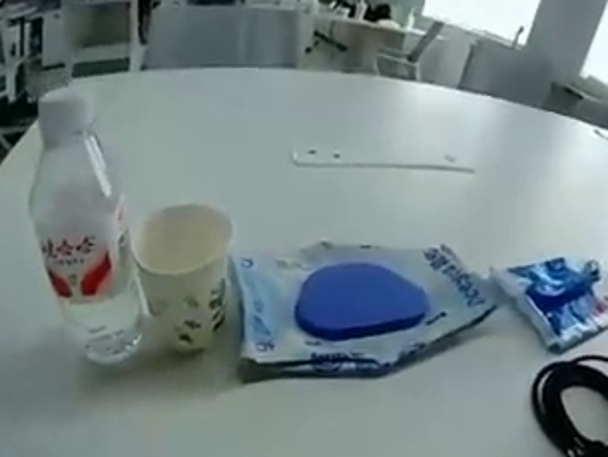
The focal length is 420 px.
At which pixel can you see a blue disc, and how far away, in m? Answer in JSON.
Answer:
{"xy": [355, 304], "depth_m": 0.319}

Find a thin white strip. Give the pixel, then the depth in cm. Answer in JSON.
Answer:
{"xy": [375, 160], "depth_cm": 59.5}

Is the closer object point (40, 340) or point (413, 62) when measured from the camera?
point (40, 340)

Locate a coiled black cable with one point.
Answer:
(597, 416)

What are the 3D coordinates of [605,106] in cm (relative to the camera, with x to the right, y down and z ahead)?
(183.4, -88.9, 212.1)

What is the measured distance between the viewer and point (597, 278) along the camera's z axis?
1.209ft

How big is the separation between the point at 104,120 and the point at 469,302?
644 mm

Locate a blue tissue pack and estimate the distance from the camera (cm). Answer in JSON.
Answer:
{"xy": [561, 294], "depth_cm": 33.6}

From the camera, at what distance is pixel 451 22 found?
152.96 inches

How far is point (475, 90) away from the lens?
2.225 m

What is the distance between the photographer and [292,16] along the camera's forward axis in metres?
1.130

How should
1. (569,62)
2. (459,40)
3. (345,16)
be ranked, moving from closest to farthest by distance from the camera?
(569,62)
(345,16)
(459,40)

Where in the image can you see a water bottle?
[84,248]

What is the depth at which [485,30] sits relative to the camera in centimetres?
346.0

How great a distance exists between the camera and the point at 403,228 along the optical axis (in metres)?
0.448

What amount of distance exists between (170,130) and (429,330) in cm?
50.0

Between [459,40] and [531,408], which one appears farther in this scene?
[459,40]

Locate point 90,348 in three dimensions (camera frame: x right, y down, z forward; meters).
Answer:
(-0.148, 0.071, 0.251)

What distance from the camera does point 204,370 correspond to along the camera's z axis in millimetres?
267

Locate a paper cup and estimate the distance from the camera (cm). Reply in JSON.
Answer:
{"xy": [186, 276], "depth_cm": 22.9}

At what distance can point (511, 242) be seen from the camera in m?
0.457

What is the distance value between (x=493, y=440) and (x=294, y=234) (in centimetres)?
26.2

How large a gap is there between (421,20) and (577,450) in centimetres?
487.7
